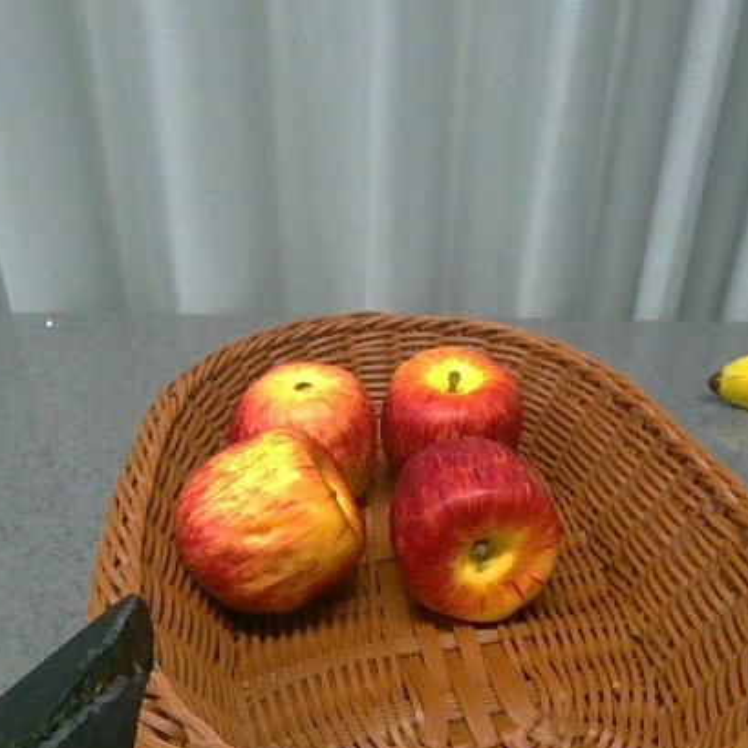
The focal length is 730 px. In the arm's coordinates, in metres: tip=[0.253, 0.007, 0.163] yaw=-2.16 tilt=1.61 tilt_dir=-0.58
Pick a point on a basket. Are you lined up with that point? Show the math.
Basket: at (525, 734)
Where the gripper would land, going straight down: below the picture
Gap right in the picture: about 0.043 m
Gap up in the picture: about 0.095 m
Picture right, in the arm's axes = (cos(yaw), sin(yaw)) = (cos(-2.16), sin(-2.16)) = (-0.556, -0.831)
Picture up, in the arm's axes = (-sin(yaw), cos(yaw)) = (0.831, -0.556)
Move = gap right * picture right + gap up * picture up = 0.043 * (-0.556, -0.831) + 0.095 * (0.831, -0.556) = (0.055, -0.089) m
New position = tip + move = (0.253, 0.007) + (0.055, -0.089) = (0.308, -0.082) m
Distance to move = sqrt(0.055^2 + (-0.089)^2) = 0.105 m
Lined up (within 0.02 m)? 0.105 >= 0.02, so no
